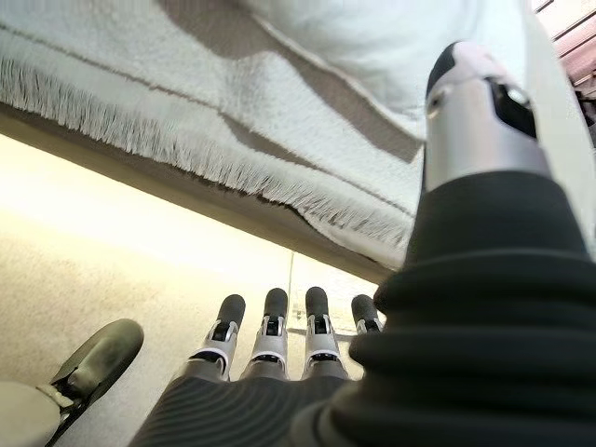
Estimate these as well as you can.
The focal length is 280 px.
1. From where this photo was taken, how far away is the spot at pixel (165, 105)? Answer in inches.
11.1 inches
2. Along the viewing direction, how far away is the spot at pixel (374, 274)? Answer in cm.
49.9 centimeters
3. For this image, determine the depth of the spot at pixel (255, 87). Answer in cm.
28.7 centimeters
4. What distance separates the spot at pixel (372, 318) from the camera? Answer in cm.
13.6 centimeters
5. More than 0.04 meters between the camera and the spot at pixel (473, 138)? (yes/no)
Yes
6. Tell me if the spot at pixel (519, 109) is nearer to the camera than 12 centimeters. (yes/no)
Yes
